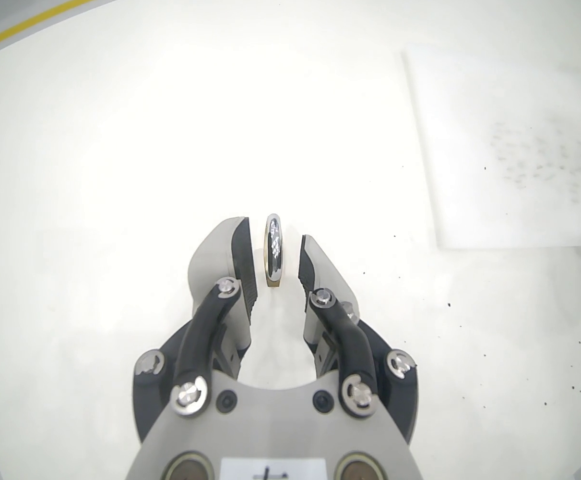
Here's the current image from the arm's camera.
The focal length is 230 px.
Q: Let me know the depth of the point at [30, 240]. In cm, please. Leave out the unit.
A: 16.1
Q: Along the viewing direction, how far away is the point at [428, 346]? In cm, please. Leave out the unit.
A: 17.2
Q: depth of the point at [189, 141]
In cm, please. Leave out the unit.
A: 18.6
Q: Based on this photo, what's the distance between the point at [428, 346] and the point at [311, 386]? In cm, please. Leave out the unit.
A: 15.1
